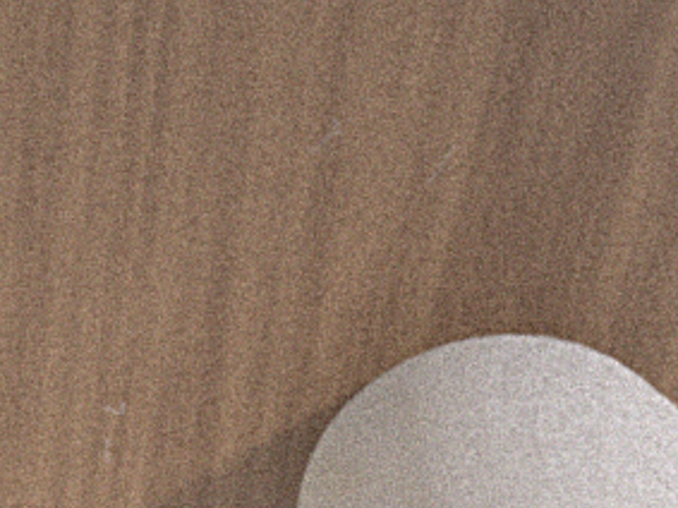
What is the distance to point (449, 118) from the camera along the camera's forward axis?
0.167 metres

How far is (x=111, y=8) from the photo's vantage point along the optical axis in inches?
6.15

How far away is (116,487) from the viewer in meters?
0.183

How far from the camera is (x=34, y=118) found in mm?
161
